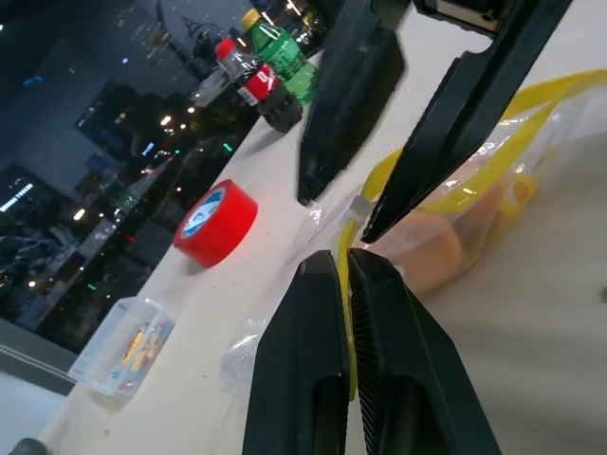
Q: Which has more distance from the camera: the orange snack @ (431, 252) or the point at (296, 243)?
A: The point at (296, 243)
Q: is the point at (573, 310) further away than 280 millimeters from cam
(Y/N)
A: N
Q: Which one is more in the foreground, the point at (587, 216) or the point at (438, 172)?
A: The point at (438, 172)
